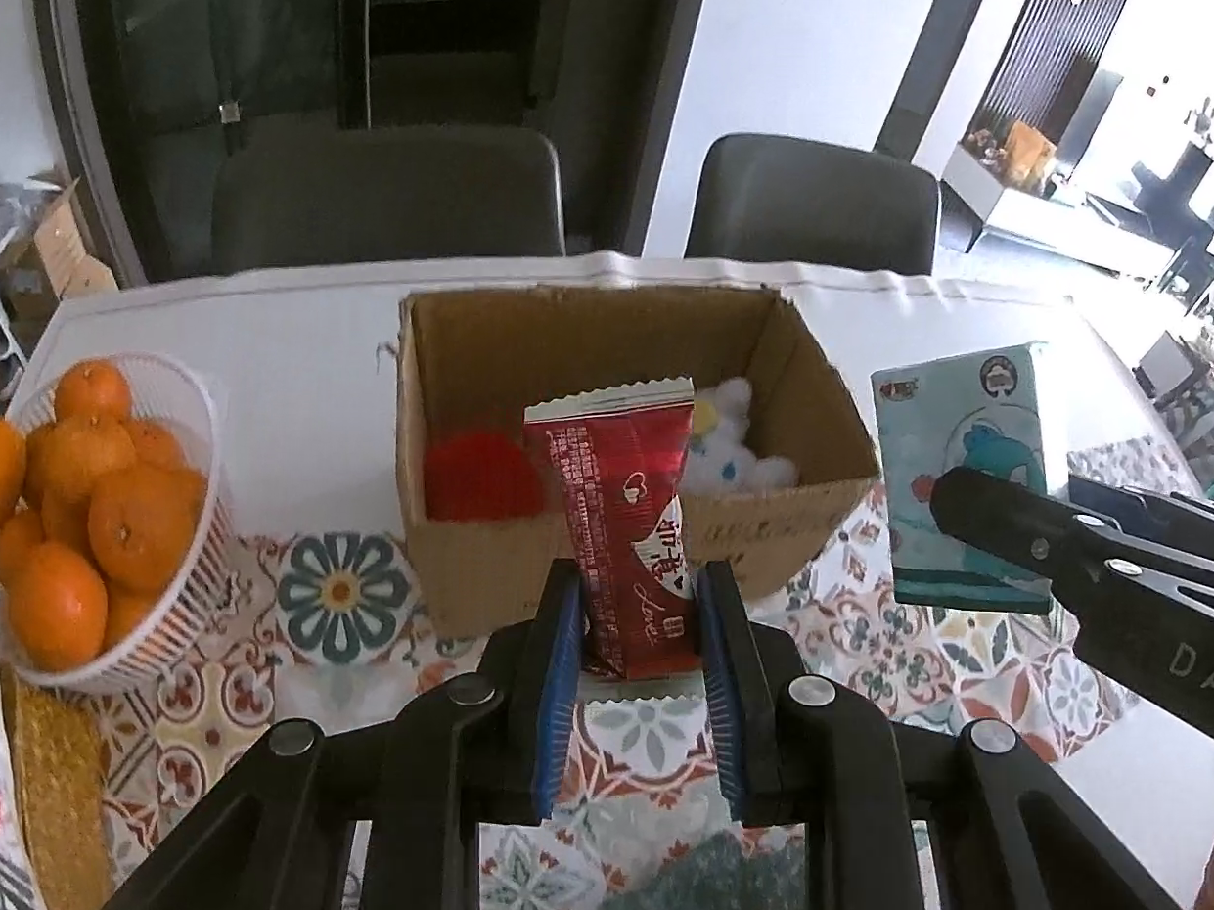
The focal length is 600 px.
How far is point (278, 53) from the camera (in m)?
1.011
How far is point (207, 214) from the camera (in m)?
1.263
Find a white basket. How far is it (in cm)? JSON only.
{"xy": [165, 390], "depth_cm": 35.0}
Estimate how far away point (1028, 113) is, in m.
2.213
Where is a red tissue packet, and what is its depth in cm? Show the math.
Location: (610, 443)
Edges: (606, 388), (645, 678)
Size in pixels = √((645 - 606)² + (678 - 388)²) = 293 px
Real size ≈ 5.9 cm
Depth = focal length · real size / size in pixels = 600 · 5.9 / 293 = 12.1 cm
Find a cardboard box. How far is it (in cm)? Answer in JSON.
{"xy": [480, 355], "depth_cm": 35.5}
